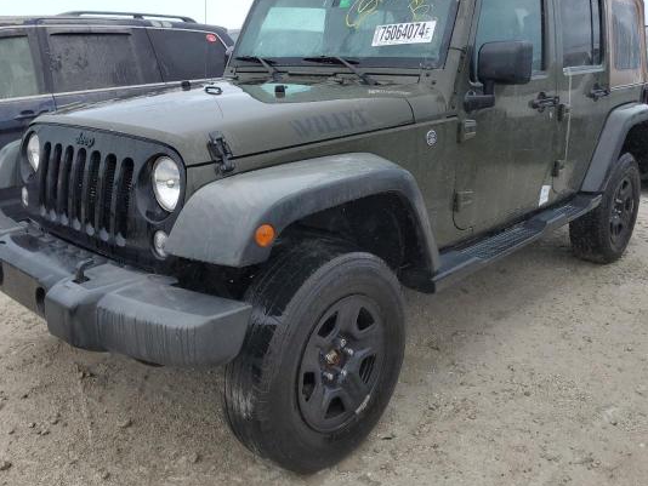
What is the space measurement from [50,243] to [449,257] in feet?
5.83

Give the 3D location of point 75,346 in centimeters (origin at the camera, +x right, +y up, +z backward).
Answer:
(-80, -33, -220)

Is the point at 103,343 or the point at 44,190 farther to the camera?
the point at 44,190

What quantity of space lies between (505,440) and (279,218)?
138 centimetres

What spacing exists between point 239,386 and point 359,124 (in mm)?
1143

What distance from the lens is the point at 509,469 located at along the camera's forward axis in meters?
2.59

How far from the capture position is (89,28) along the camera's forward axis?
5.62 metres

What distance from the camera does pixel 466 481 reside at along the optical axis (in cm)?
252

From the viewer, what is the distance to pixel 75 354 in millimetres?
3446

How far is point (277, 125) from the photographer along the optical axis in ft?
8.21

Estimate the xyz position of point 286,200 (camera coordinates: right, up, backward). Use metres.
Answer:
(-0.12, 0.14, -2.18)

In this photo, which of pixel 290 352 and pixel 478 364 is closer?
pixel 290 352

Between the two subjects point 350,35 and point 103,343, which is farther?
point 350,35

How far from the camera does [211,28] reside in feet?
21.7

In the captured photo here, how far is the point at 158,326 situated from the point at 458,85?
5.93ft

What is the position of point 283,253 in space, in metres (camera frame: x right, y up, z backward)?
(-0.14, -0.04, -2.42)

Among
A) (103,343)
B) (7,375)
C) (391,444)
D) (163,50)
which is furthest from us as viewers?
(163,50)

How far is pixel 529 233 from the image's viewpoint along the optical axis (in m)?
3.81

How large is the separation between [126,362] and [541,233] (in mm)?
2346

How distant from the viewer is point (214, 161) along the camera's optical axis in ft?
7.50

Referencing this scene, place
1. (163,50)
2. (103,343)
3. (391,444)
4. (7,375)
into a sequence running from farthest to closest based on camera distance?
(163,50)
(7,375)
(391,444)
(103,343)

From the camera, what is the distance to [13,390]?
313 cm

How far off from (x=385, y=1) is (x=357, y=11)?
153 millimetres
